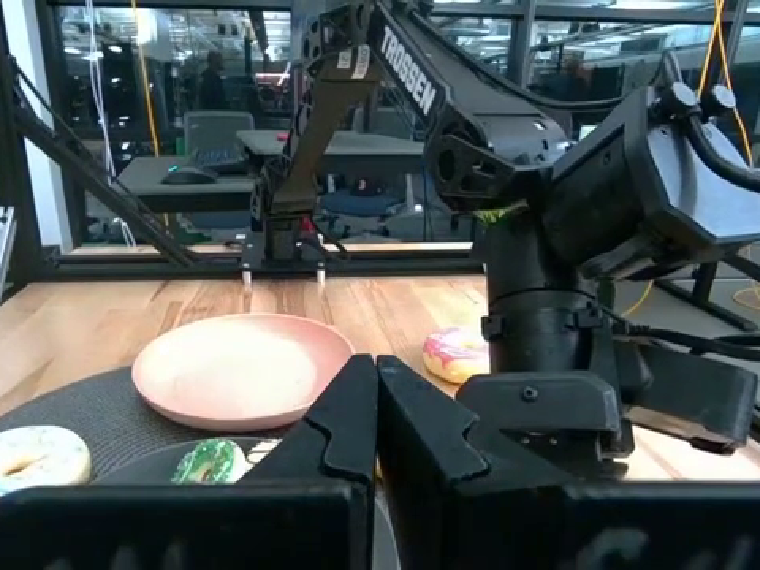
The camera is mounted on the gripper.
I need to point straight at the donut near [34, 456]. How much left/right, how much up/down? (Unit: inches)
7.9 inches left and 6.4 inches down
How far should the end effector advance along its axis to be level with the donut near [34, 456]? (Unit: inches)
Roughly 6.9 inches
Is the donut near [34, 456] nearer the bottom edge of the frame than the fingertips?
Yes
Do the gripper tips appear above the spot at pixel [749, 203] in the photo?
No
